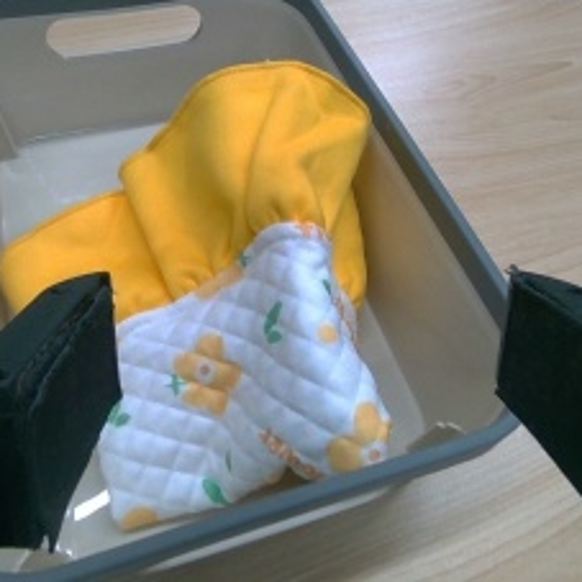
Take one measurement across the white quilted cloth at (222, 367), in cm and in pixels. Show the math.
True span ≈ 7.9 cm
Edges: (201, 287), (255, 485)
Span in pixels = √((255 − 201)² + (485 − 287)²) = 205 px
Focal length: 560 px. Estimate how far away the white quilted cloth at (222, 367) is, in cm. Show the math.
Depth = focal length × true span / span in pixels = 560 × 7.9 / 205 = 21.6 cm
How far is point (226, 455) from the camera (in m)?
0.206
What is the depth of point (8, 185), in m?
0.313
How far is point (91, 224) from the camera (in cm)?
25.9
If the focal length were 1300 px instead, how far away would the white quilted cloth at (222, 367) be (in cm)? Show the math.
Depth = focal length × true span / span in pixels = 1300 × 7.9 / 205 = 50.1 cm
